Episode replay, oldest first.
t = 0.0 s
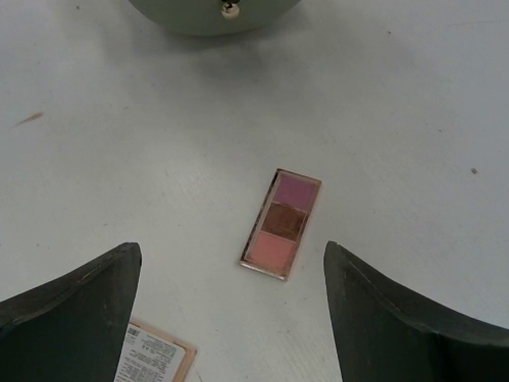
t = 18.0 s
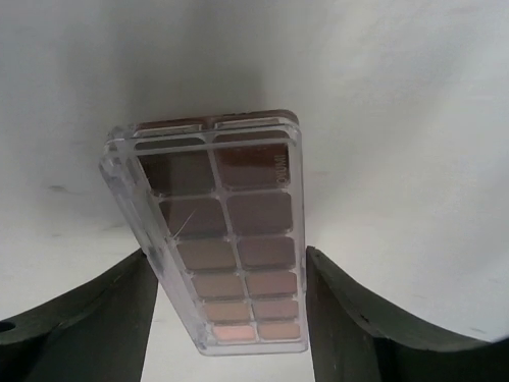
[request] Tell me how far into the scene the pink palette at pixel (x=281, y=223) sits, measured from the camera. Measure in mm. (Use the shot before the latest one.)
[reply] The pink palette at pixel (x=281, y=223) sits about 374 mm away.
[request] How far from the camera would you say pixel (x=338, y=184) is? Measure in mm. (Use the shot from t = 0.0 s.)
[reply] 397 mm from the camera.
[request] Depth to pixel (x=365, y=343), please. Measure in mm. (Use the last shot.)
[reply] Around 69 mm.
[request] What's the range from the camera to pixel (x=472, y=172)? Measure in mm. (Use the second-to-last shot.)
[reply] I'd say 400 mm.
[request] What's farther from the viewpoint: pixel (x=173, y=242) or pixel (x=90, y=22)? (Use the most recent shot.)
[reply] That would be pixel (x=173, y=242).
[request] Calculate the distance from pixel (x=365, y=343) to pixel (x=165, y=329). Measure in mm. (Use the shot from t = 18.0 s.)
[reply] Best guess: 162 mm.
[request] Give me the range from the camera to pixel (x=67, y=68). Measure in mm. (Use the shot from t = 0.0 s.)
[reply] 487 mm.
